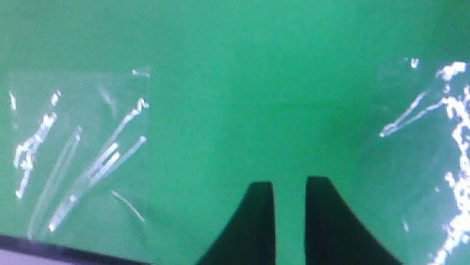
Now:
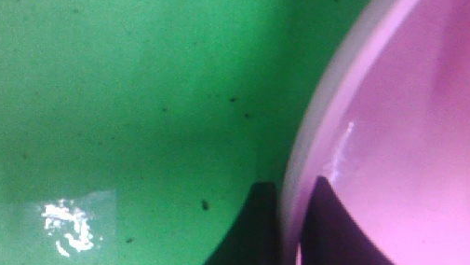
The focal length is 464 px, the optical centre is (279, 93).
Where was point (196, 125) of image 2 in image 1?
out of view
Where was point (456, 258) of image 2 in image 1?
out of view
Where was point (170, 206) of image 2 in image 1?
out of view
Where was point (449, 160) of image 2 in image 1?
out of view
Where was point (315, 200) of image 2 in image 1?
on the gripper
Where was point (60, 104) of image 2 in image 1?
out of view
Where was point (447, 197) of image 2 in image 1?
out of view
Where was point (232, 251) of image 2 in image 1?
on the gripper
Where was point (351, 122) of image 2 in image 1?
out of view
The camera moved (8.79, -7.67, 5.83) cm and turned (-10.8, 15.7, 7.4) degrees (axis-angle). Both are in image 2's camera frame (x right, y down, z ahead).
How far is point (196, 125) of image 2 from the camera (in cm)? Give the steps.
Match in image 1: out of view, so can't triangulate
Estimated depth: about 11.9 cm
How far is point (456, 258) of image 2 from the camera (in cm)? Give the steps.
Match in image 1: out of view, so can't triangulate
Estimated depth: about 13.6 cm
